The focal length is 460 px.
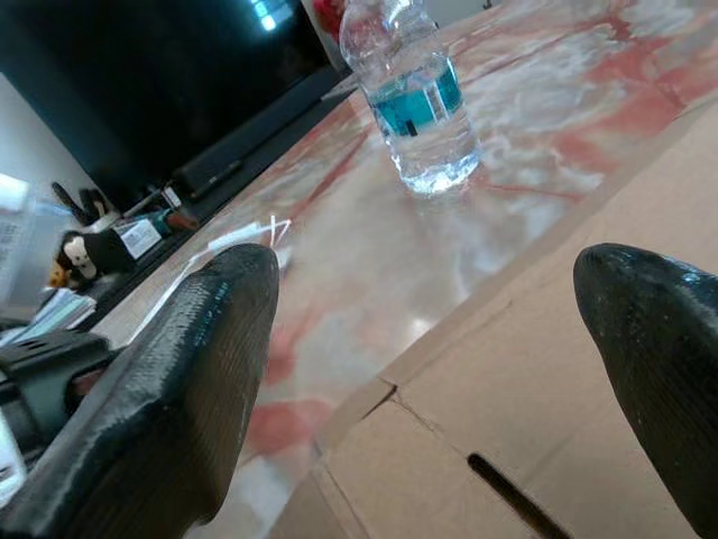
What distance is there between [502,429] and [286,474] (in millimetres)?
80

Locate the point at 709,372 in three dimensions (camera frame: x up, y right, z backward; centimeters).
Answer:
(-1.5, 4.8, -6.1)

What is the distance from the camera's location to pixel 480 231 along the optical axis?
0.732 ft

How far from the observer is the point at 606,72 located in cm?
30.5

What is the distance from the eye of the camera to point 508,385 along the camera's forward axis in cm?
13.0

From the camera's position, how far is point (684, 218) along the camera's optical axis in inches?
6.01

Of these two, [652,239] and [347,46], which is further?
[347,46]

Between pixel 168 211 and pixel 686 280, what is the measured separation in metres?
1.097

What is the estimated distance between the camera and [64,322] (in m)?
0.850

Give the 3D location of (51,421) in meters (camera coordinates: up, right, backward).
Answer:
(-0.044, -0.085, -0.125)

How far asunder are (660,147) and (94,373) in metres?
0.236

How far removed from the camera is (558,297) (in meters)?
0.149

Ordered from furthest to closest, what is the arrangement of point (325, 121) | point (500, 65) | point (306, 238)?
1. point (325, 121)
2. point (500, 65)
3. point (306, 238)

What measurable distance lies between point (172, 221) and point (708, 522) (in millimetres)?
1081

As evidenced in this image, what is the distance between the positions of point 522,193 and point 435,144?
5.6cm

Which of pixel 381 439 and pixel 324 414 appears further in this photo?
pixel 324 414

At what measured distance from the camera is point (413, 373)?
150mm

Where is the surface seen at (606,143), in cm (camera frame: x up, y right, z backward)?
(6.3, 13.1, -23.5)

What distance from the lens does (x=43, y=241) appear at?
0.475 ft

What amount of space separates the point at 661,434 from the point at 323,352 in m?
0.148

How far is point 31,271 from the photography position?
144mm

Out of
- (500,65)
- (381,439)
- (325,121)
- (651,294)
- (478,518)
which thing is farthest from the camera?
(325,121)

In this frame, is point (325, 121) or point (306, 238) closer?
point (306, 238)
